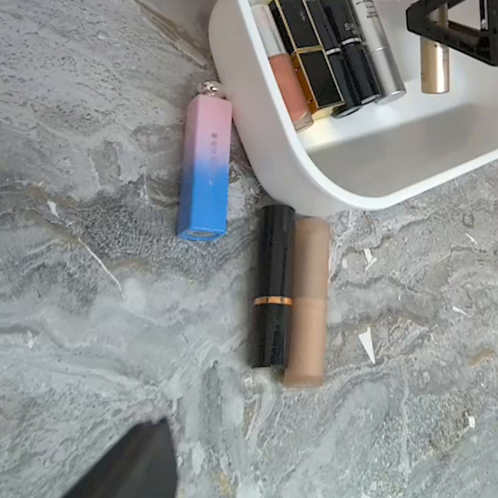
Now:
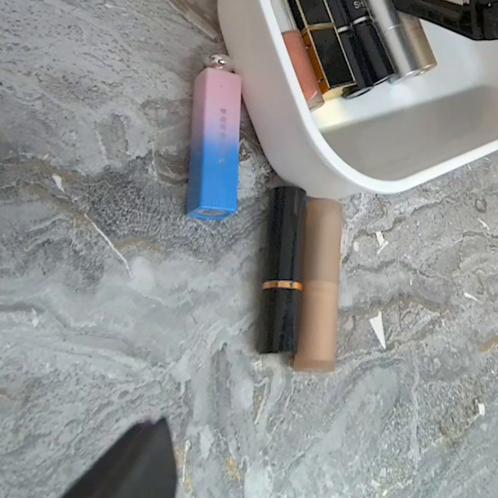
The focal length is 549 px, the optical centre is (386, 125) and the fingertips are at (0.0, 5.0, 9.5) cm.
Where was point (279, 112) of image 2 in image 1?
[267, 133]
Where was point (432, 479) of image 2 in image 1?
[423, 492]
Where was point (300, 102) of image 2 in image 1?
[287, 123]
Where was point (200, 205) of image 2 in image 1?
[190, 227]
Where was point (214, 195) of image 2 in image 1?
[204, 217]
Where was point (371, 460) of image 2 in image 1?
[362, 474]
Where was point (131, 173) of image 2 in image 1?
[124, 197]
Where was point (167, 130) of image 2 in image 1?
[158, 155]
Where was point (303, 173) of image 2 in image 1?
[291, 192]
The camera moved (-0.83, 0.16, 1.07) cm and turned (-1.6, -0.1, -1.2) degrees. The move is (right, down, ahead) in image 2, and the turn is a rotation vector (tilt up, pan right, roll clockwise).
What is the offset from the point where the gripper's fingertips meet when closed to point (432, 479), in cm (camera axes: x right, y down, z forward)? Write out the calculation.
In image 1: (423, 492)
Lens distortion: small
Corrected for the turn = (423, 492) rotated by (1.6, 0.1, 1.2) degrees = (416, 471)
Disparity in x = 416 - 432 = -16 px
Pixels from centre = 416 - 386 = 30 px
Depth = (focal length * move right - pixels from centre * move ahead) / disparity = (549 * (-0.83) - 30 * 1.07) / (-16) = (-455.67 - 32.1) / (-16) = -487.77 / (-16) = 30.5 cm
Right of the camera ~ 2.6 cm
Down from the camera ~ 18.4 cm
From the fingertips = (right, down, depth) - fingertips = (2.6, 18.4, 30.5) - (0.0, 5.0, 9.5) = (2.6, 13.4, 21.0) cm
Is that point where the fingertips would close? no
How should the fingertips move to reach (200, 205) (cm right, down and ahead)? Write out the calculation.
In image 1: (190, 227)
Lens distortion: small
Corrected for the turn = (190, 227) rotated by (1.6, 0.1, 1.2) degrees = (190, 207)
Disparity in x = 190 - 200 = -10 px
Pixels from centre = 190 - 386 = -196 px
Depth = (focal length * move right - pixels from centre * move ahead) / disparity = (549 * (-0.83) - (-196) * 1.07) / (-10) = (-455.67 - (-209.72)) / (-10) = -245.95 / (-10) = 24.6 cm
Right of the camera ~ -8.3 cm
Down from the camera ~ 3.3 cm
From the fingertips = (right, down, depth) - fingertips = (-8.3, 3.3, 24.6) - (0.0, 5.0, 9.5) = (-8.3, -1.7, 15.1) cm
Is that point where the fingertips would close? no
